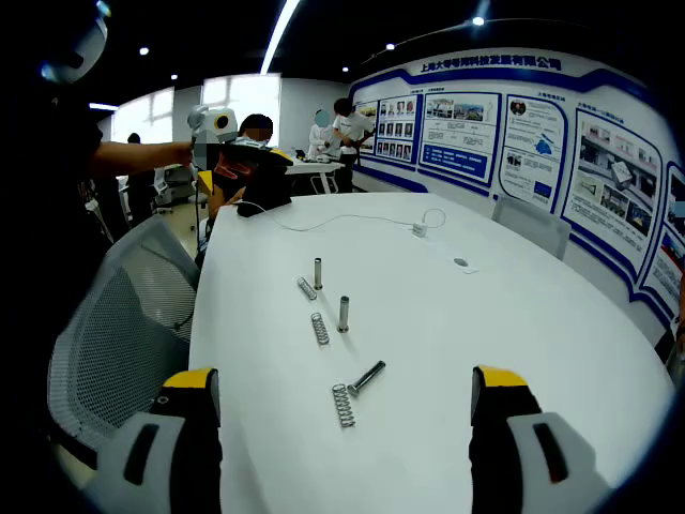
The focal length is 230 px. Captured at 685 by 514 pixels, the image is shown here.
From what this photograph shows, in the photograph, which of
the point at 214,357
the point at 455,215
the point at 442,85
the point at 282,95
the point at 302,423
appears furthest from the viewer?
the point at 282,95

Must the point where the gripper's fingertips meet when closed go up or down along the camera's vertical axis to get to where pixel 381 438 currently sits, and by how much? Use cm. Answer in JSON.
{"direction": "down", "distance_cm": 12.0}

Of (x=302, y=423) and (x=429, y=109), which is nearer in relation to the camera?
(x=302, y=423)

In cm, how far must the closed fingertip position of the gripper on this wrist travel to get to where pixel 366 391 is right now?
14.2

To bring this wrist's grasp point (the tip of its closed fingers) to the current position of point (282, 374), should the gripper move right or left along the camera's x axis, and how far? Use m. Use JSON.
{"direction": "left", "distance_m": 0.083}

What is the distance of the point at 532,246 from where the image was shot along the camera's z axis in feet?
2.32

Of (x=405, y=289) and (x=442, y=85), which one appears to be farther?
(x=442, y=85)

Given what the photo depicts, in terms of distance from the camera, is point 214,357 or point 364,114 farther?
point 364,114

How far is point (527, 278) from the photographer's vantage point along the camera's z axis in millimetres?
480

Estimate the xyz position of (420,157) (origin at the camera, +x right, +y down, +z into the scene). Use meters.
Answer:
(1.018, -1.482, 2.756)

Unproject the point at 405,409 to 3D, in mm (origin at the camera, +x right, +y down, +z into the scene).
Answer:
(67, 165, 214)

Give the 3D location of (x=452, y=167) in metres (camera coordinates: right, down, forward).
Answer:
(1.262, -1.165, 2.306)

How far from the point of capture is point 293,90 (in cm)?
352.2

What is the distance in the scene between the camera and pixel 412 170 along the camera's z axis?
9.739 ft

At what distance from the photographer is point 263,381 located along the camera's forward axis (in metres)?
0.23

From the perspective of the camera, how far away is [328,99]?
388.5 centimetres

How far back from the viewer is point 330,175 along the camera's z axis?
2.54 meters

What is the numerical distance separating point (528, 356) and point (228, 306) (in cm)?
51.6

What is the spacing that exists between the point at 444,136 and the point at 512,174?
3.344ft

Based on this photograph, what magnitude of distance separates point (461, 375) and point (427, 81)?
3.35 metres

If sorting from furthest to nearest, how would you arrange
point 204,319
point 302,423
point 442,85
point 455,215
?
point 442,85 > point 455,215 > point 204,319 > point 302,423

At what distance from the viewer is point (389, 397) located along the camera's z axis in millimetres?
229

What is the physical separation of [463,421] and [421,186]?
312.5 centimetres

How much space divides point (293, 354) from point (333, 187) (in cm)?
263.1

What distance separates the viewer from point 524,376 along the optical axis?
0.23 meters

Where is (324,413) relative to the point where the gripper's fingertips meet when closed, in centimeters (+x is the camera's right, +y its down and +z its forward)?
(-2.8, 10.1, 8.2)

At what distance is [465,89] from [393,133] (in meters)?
1.53
